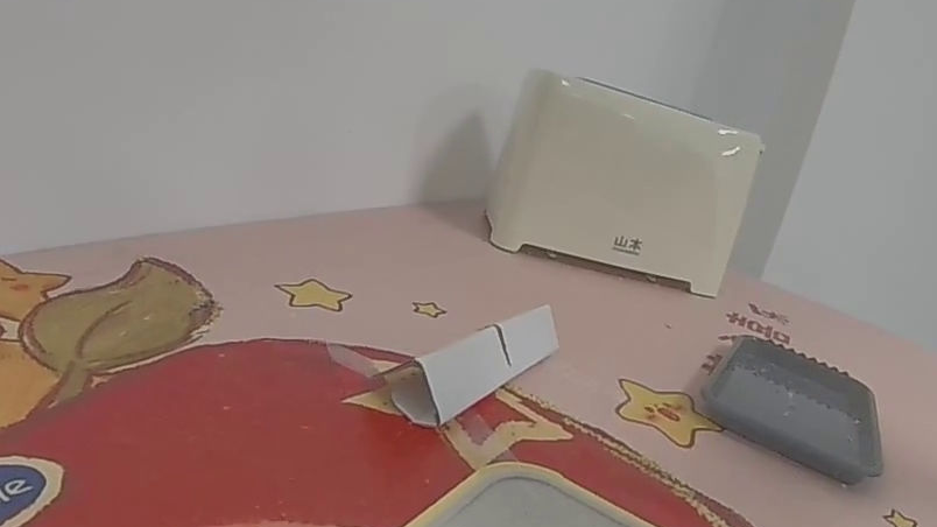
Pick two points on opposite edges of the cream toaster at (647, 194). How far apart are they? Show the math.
Real size ≈ 22.5 cm
Edges: (504, 152), (739, 221)
Size in pixels = √((739 − 504)² + (221 − 152)²) = 245 px
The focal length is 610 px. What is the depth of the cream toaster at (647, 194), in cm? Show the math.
Distance = focal length × real size ÷ size in pixels = 610 × 22.5 ÷ 245 = 56.0 cm
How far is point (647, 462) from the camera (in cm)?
26.3
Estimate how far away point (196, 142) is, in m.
0.343
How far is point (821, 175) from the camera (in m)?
1.263
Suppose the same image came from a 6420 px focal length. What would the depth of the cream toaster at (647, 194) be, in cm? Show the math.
Distance = focal length × real size ÷ size in pixels = 6420 × 22.5 ÷ 245 = 589.6 cm
